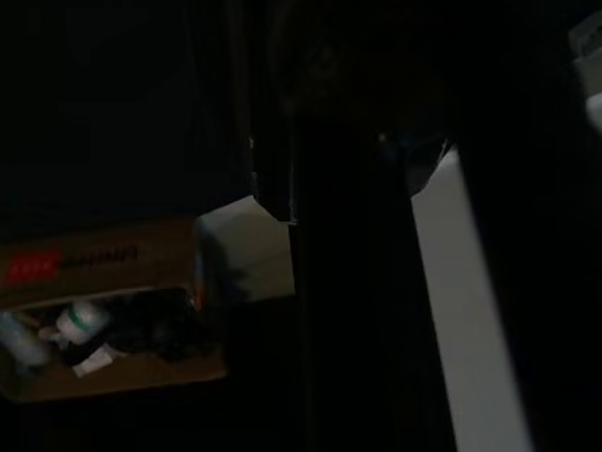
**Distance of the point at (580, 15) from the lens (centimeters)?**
71.4

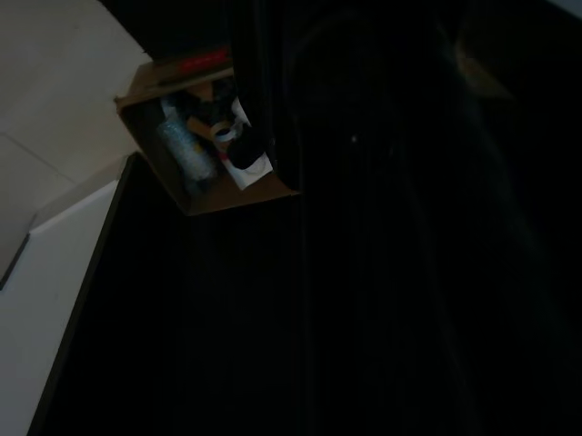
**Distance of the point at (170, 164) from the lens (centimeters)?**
63.7

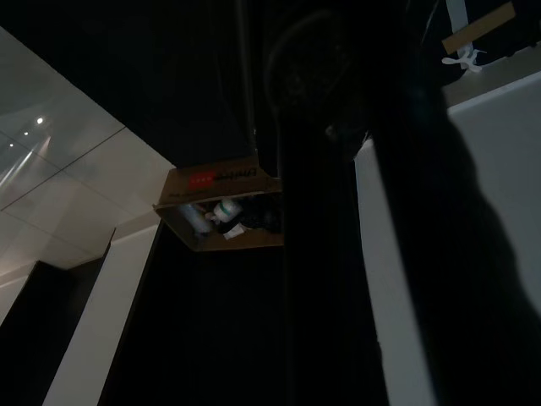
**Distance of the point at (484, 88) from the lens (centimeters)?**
64.5

